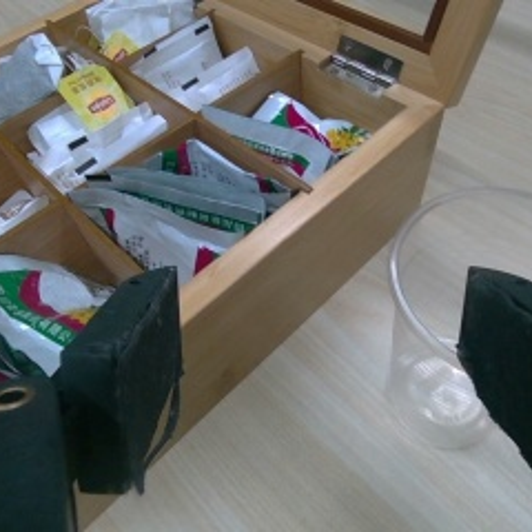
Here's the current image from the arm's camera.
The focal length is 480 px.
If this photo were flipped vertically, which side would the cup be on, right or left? right
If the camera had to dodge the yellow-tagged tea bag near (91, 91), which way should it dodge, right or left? right
